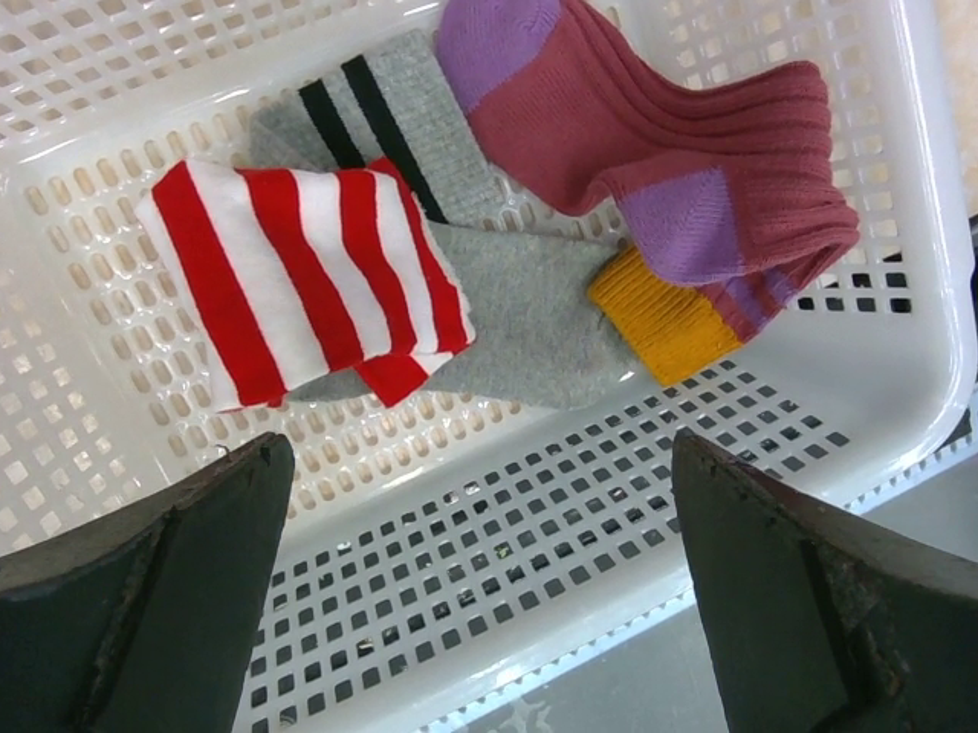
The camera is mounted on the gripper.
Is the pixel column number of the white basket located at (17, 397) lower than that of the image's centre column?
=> Yes
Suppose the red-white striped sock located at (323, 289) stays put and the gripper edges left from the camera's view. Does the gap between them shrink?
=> Yes
